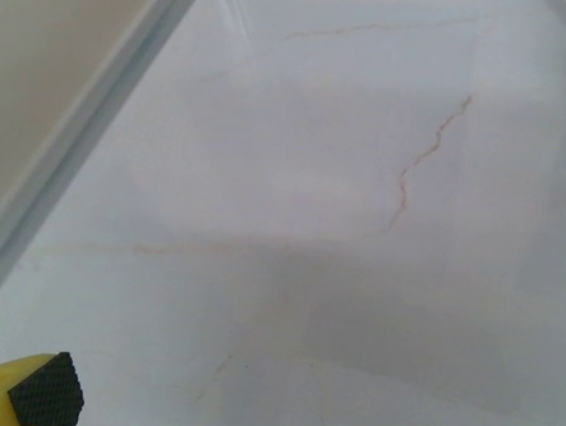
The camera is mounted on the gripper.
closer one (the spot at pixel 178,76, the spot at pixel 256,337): The spot at pixel 256,337
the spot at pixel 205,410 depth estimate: 8 inches
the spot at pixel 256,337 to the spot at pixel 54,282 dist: 4 inches
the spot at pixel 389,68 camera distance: 11 inches
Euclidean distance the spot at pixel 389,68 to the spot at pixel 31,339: 9 inches
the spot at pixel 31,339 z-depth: 9 inches
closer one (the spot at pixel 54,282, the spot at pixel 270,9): The spot at pixel 54,282
